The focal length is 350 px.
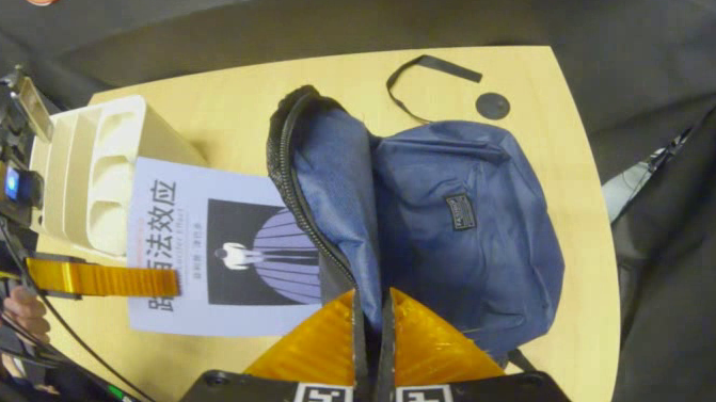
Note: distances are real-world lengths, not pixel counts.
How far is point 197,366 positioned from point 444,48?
0.74 metres

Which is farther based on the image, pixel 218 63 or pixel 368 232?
pixel 218 63

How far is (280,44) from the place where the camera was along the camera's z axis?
0.59 m

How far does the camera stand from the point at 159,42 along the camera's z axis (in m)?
0.58

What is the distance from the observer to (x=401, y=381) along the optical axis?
84 millimetres

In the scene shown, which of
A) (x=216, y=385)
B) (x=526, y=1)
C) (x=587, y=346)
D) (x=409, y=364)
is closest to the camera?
(x=216, y=385)

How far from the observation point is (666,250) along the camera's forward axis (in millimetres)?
696

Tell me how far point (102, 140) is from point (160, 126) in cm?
10.2

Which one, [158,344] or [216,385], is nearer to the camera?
[216,385]

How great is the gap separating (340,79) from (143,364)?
69.2 centimetres

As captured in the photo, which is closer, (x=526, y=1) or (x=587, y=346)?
(x=587, y=346)

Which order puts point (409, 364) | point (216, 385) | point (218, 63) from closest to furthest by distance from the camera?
point (216, 385) < point (409, 364) < point (218, 63)

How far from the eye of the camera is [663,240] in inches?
28.40

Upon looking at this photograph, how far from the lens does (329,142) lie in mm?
161

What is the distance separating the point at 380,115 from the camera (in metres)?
0.55

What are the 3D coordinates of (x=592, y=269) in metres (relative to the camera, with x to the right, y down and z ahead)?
(0.306, 0.110, 0.382)

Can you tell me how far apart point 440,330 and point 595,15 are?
0.60 m

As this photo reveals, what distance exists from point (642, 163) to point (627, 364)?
2.508 ft

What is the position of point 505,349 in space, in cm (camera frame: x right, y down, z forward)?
(15.9, 19.0, 33.3)

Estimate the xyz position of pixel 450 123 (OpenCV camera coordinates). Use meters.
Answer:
(0.127, -0.120, 0.458)

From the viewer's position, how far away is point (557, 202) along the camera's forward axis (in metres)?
0.43

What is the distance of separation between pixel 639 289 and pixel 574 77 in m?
0.80

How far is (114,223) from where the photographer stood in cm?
42.1
